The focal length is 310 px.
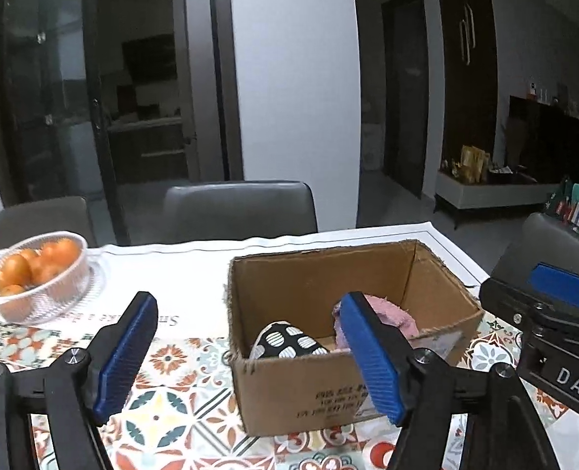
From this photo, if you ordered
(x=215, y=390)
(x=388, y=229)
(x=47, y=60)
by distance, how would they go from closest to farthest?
(x=215, y=390), (x=388, y=229), (x=47, y=60)

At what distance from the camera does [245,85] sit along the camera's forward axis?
123.3cm

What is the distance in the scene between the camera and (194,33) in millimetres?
1224

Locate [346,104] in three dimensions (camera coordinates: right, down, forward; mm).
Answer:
(285, -613, 1334)

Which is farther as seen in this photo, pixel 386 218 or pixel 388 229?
pixel 386 218

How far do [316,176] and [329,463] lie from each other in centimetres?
134.1

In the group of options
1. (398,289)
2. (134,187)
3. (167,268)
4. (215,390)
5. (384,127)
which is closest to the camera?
(215,390)

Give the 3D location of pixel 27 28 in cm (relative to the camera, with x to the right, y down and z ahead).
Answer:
(-142.3, -115.6, 91.2)

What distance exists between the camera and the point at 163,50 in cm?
271.0

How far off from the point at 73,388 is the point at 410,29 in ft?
10.896

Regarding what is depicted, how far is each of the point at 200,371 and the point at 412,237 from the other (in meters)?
0.538

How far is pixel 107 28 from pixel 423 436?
394.3 cm

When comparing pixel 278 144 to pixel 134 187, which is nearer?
pixel 278 144

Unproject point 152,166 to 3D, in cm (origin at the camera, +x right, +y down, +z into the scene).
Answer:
(-151.9, -75.7, 308.3)

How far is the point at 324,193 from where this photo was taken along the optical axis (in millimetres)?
1527

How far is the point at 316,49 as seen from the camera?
47.06 inches

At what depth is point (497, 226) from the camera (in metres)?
2.261

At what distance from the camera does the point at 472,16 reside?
1.682 m

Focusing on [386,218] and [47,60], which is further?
[386,218]

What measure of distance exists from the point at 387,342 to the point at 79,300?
0.562 m

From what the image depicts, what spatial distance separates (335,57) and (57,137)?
154.0 cm

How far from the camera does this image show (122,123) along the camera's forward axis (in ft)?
9.723

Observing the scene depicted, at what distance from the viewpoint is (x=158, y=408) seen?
0.298 m
